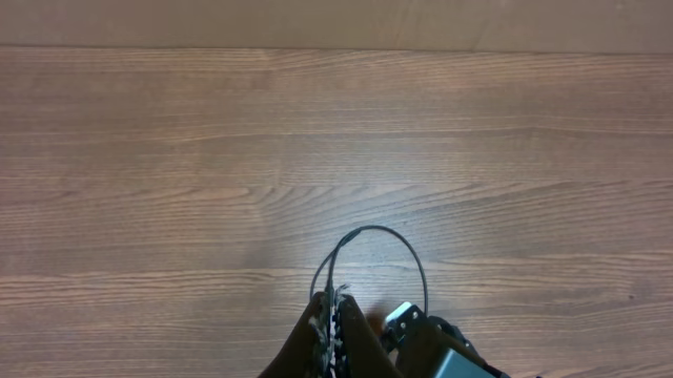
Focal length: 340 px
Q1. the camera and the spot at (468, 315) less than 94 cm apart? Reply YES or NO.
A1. YES

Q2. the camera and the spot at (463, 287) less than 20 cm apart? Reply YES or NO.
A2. NO

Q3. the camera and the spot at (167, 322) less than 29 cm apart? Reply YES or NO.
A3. NO

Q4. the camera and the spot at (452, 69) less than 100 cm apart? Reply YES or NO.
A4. YES

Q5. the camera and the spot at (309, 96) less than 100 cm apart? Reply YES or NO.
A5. YES

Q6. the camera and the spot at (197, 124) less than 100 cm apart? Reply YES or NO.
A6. YES

